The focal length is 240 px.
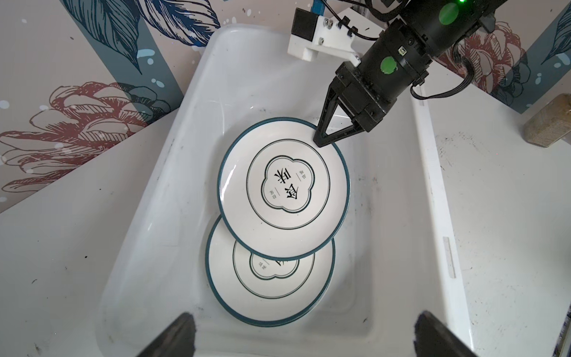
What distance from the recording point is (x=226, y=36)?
38.9cm

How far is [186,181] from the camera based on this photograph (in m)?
0.317

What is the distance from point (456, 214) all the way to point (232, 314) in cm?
38.5

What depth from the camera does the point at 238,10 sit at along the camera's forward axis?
0.500 m

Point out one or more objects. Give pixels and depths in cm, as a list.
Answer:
- matching stacked plate [270, 276]: 34.2 cm

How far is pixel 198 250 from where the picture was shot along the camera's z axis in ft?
1.160

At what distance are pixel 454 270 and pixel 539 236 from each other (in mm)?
312

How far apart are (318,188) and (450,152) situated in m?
0.312

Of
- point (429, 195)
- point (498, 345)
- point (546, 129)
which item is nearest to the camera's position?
point (429, 195)

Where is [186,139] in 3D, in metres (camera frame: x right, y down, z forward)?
(-0.119, -0.044, 0.309)

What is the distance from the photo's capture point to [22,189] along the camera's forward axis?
0.427 m

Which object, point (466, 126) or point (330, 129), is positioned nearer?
point (330, 129)

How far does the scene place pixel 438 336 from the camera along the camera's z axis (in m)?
0.075

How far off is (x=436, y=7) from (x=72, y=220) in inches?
21.28

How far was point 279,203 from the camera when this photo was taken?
1.121 ft

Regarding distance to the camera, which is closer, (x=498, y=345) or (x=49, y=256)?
(x=498, y=345)

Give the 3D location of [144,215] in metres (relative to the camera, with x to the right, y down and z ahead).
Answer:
(-0.135, 0.034, 0.249)

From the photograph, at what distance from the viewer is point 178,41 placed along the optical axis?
1.507ft
